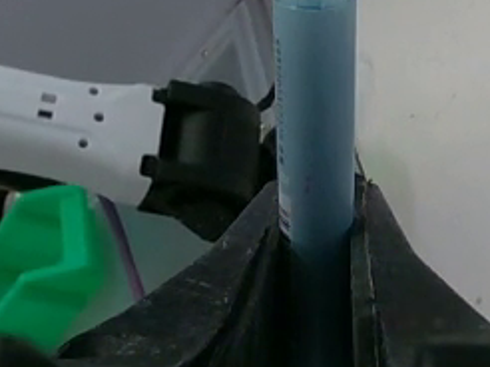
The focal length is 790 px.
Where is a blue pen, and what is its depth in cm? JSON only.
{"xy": [315, 4], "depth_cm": 9.9}
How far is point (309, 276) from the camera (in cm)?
11.7
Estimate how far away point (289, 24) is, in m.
0.10
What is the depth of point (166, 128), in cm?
47.9
